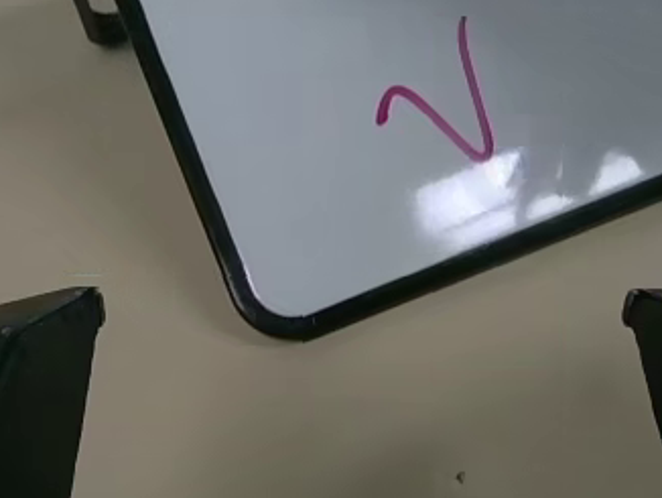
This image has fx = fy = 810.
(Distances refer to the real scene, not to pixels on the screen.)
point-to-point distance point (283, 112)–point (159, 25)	4 cm.
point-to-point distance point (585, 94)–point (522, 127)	2 cm.
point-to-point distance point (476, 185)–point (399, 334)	4 cm.
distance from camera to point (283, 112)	19 cm.
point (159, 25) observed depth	19 cm.
